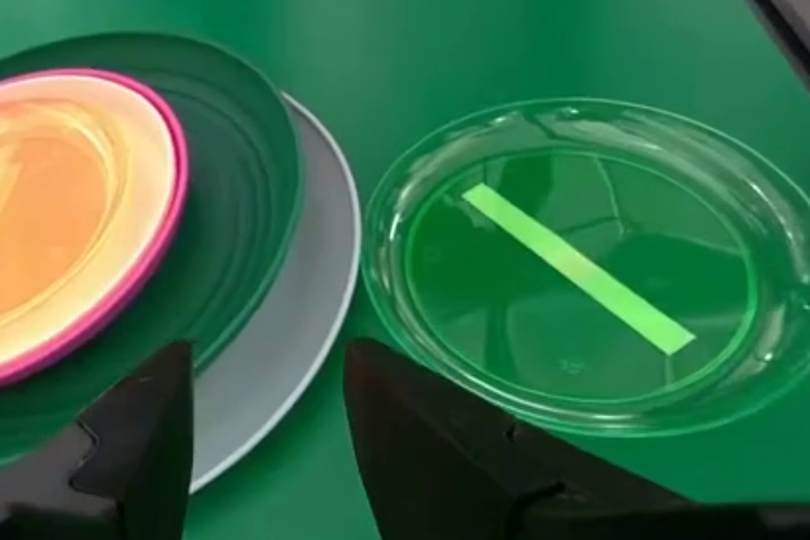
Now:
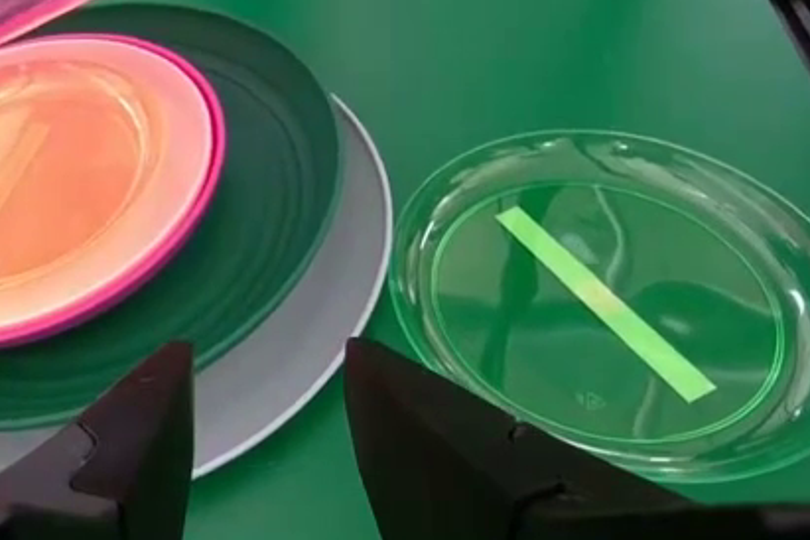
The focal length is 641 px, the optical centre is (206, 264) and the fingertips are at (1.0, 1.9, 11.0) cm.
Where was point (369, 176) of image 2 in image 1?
[334, 174]
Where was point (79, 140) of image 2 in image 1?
[49, 176]
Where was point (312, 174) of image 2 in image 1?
[277, 178]
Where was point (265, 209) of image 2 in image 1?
[235, 219]
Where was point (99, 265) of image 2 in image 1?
[79, 294]
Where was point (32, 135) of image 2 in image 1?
[3, 176]
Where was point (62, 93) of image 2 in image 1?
[27, 132]
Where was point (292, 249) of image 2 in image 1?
[264, 254]
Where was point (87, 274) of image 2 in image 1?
[69, 305]
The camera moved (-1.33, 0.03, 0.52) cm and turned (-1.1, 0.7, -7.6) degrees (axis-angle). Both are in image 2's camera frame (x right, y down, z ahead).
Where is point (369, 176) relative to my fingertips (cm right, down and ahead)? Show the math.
Same point in image 1: (334, 174)
Lens distortion: small
Corrected for the turn = (334, 174) rotated by (1.1, -0.7, 7.6) degrees = (338, 179)
Disparity in x = 338 - 369 = -31 px
Pixels from centre = 338 - 206 = 132 px
Depth = (focal length × move right - pixels from centre × move ahead) / disparity = (641 × (-1.33) - 132 × 0.52) / (-31) = (-852.53 - 68.64) / (-31) = -921.17 / (-31) = 29.7 cm
Right of the camera = (x - centre x) × depth / focal length = (369 - 206) × 29.7 / 641 = 7.6 cm
Down from the camera = (y - centre y) × depth / focal length = (176 - 264) × 29.7 / 641 = -4.1 cm
From the fingertips = (right, down, depth) - fingertips = (7.6, -4.1, 29.7) - (1.0, 1.9, 11.0) = (6.6, -6.0, 18.7) cm
Between the fingers? no
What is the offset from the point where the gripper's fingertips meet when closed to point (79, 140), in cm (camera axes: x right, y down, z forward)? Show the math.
Same point in image 1: (49, 176)
Lens distortion: small
Corrected for the turn = (49, 176) rotated by (1.1, -0.7, 7.6) degrees = (54, 143)
Disparity in x = 54 - 79 = -25 px
Pixels from centre = 54 - 206 = -152 px
Depth = (focal length × move right - pixels from centre × move ahead) / disparity = (641 × (-1.33) - (-152) × 0.52) / (-25) = (-852.53 - (-79.04)) / (-25) = -773.49 / (-25) = 30.9 cm
Right of the camera = (x - centre x) × depth / focal length = (79 - 206) × 30.9 / 641 = -6.1 cm
Down from the camera = (y - centre y) × depth / focal length = (140 - 264) × 30.9 / 641 = -6.0 cm
From the fingertips = (right, down, depth) - fingertips = (-6.1, -6.0, 30.9) - (1.0, 1.9, 11.0) = (-7.1, -7.9, 19.9) cm
Between the fingers? no
